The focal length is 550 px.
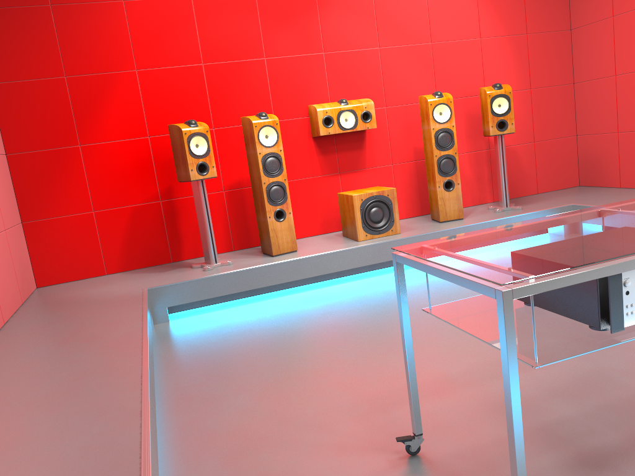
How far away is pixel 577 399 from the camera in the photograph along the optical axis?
1.99m

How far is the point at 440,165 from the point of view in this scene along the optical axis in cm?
442

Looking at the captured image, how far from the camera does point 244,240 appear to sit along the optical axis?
4550 millimetres

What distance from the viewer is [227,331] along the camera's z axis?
3289 mm

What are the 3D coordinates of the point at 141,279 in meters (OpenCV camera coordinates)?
(-1.25, 0.30, 3.90)

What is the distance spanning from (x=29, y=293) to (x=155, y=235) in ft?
3.21

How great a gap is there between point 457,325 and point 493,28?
4.23 m

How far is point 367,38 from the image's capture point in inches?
183

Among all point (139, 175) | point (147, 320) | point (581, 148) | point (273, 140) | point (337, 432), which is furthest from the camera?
point (581, 148)

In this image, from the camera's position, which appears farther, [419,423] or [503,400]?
[503,400]

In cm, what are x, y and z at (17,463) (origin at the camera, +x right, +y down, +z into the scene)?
(-86, 65, 158)

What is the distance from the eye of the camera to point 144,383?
2.02m

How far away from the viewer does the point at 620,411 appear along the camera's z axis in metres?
1.87

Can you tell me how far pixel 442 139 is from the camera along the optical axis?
4386 millimetres

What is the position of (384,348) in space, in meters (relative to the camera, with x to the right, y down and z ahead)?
(0.33, 0.54, 2.70)

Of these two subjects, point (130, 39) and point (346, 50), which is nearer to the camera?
point (130, 39)

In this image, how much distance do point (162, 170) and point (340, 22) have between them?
1.91 m

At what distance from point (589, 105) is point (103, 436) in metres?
5.12

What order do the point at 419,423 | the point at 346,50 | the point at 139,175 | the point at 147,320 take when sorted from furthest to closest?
the point at 346,50 > the point at 139,175 > the point at 147,320 > the point at 419,423

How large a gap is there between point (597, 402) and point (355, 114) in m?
3.04

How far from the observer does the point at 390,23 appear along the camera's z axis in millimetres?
4695

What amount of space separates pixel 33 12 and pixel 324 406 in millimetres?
3499
